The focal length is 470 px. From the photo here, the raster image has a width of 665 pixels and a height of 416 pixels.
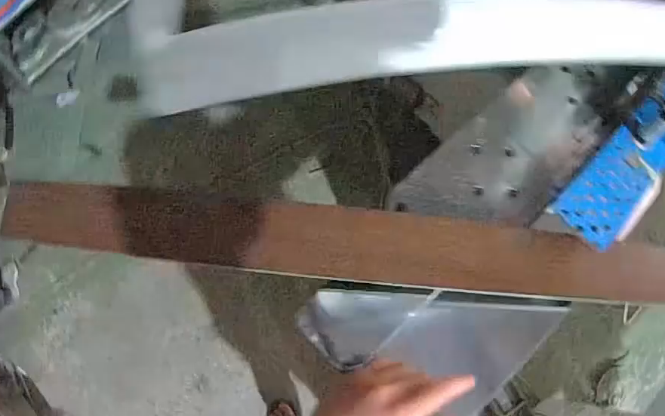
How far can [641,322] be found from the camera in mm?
1355

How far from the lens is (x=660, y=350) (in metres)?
1.310

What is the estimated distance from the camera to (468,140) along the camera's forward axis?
56.2 centimetres

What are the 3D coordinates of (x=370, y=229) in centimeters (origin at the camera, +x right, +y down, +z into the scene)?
(4.4, 2.5, 53.7)

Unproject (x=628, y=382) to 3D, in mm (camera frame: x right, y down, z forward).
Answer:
(1004, 583, 1272)

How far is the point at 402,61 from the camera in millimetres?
129

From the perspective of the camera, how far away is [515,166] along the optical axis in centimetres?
56.8

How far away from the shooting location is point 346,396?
350mm

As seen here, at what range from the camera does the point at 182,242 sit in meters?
0.502

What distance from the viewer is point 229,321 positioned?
1431 millimetres

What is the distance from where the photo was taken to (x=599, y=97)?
601mm
